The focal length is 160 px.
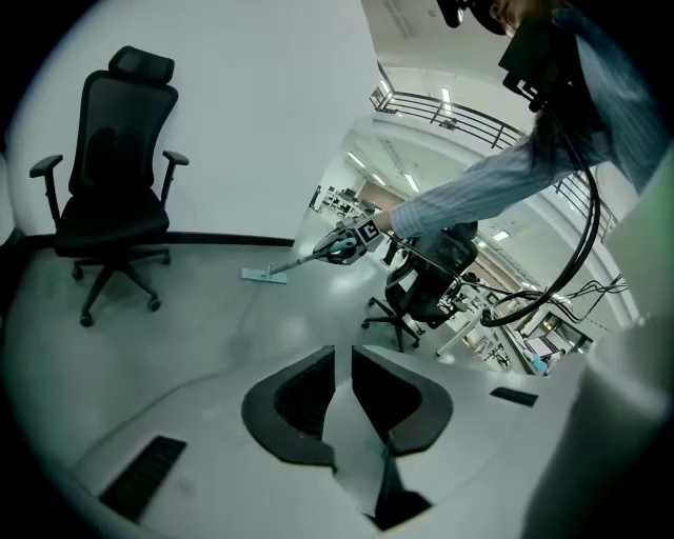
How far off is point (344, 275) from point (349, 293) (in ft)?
1.174

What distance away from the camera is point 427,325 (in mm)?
2001

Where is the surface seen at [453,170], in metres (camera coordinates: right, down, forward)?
(2.211, -1.930, 2.426)

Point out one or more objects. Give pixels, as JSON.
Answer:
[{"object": "black office chair", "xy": [115, 190]}]

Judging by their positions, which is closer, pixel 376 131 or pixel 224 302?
pixel 224 302

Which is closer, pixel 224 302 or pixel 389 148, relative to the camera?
pixel 224 302

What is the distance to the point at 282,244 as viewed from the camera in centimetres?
172.0

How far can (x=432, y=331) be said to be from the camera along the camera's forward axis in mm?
1932

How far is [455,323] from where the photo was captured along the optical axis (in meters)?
2.776

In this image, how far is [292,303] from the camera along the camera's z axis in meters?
1.137

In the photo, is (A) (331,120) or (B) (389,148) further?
(B) (389,148)

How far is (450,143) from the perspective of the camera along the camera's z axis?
200.3 cm

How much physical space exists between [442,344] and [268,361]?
207.0 cm

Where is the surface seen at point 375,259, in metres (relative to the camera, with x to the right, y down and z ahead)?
(0.777, -0.198, 3.454)

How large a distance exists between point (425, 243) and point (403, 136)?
2.920 m

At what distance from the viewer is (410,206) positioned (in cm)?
33.9

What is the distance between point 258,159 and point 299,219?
0.755 m

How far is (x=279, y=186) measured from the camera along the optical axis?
4.093 feet
